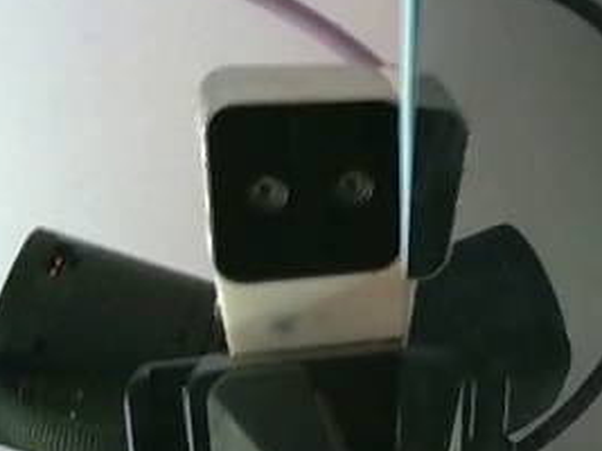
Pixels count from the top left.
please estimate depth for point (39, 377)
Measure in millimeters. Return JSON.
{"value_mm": 256}
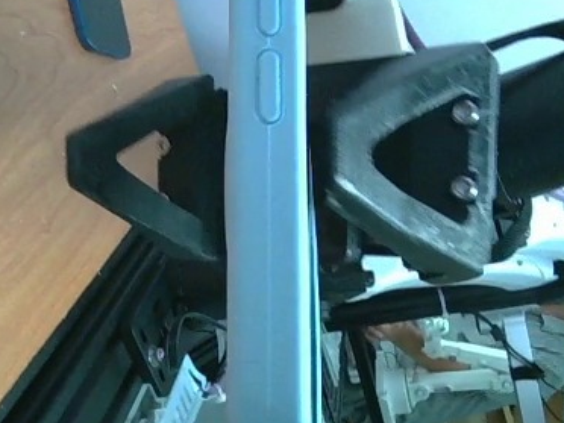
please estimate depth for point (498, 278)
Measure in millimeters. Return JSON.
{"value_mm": 495}
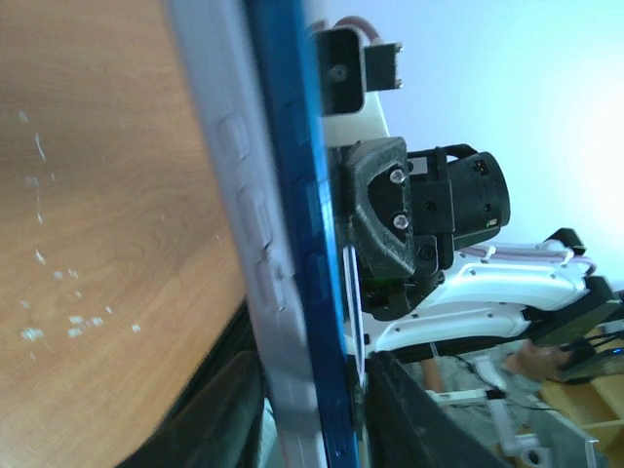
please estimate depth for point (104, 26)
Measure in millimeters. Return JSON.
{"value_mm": 418}
